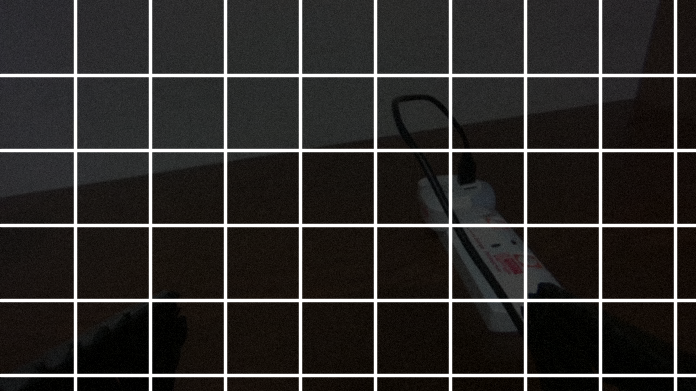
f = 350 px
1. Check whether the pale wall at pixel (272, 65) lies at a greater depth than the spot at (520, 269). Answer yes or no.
yes
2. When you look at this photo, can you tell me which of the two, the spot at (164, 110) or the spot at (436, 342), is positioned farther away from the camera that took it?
the spot at (164, 110)
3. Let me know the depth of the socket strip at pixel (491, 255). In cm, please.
30cm
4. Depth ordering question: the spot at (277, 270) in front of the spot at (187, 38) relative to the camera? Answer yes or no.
yes
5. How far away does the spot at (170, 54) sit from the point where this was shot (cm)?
53cm
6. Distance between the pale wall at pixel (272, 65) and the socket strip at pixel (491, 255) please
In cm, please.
43cm
